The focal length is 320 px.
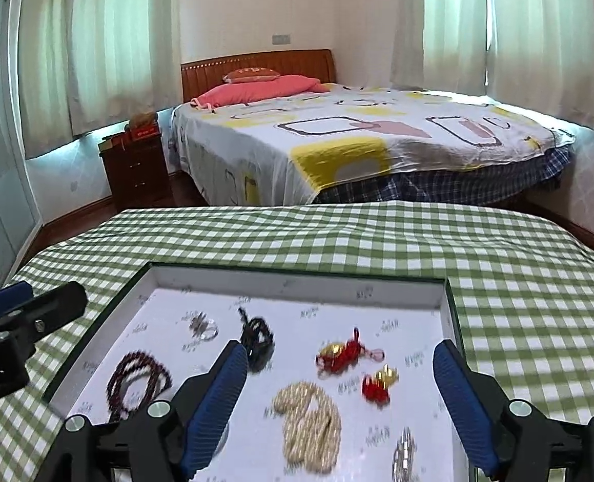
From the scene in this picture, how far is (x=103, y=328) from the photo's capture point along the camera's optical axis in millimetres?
273

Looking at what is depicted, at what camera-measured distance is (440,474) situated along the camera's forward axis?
14.5cm

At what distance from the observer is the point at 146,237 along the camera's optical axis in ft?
1.58

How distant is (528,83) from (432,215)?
1.34 metres

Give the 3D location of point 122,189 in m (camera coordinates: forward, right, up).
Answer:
(1.986, -1.247, 0.382)

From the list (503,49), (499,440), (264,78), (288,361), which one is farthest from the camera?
(264,78)

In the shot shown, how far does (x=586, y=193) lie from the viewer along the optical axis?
1066mm

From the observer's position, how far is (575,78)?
0.87 meters

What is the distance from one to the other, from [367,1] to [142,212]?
2.44 meters

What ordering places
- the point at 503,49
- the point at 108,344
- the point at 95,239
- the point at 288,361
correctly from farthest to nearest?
1. the point at 503,49
2. the point at 95,239
3. the point at 108,344
4. the point at 288,361

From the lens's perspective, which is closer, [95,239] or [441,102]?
[95,239]

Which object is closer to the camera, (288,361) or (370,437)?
(370,437)

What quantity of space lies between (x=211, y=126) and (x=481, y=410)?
1.23 meters

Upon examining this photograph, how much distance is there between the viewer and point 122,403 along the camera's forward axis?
216mm

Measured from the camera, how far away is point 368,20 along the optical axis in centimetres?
205.6

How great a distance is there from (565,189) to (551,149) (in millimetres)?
350

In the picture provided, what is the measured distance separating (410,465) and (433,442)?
0.03 m

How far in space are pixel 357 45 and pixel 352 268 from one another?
2.59 metres

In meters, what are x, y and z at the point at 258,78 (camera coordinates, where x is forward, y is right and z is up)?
(2.084, -0.315, 1.187)

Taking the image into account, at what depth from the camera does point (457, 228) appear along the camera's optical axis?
0.45m

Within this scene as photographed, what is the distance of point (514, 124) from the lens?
3.429 feet

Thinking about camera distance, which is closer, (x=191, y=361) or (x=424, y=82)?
(x=191, y=361)

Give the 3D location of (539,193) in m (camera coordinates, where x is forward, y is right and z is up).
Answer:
(1.321, 1.283, 0.286)
